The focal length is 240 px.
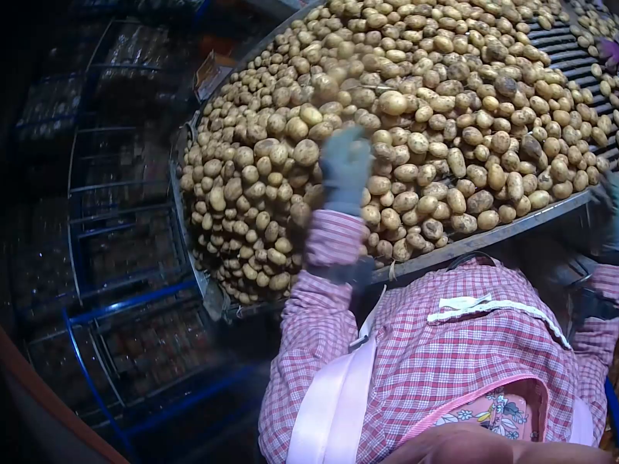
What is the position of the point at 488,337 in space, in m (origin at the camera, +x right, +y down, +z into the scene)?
(0.155, 0.092, 0.150)

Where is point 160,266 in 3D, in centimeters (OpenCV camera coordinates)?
(-314.9, 65.2, 423.8)

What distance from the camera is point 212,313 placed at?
109.5cm

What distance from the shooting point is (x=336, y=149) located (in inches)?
15.57

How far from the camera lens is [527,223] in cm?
35.9

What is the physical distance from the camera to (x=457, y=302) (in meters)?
0.23

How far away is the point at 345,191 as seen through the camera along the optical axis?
0.40m

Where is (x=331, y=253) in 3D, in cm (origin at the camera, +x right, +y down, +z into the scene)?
(3.6, 3.5, 38.0)

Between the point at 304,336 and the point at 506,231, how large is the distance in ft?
1.53

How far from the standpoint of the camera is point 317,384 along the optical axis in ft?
0.62

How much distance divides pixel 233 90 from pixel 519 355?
3.570 ft

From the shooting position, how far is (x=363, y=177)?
0.40 metres

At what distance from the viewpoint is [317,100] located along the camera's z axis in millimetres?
539

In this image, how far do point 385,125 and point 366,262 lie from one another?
0.33m

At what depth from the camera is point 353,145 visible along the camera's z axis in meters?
0.39

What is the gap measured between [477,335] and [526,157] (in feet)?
1.54

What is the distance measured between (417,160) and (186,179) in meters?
0.65
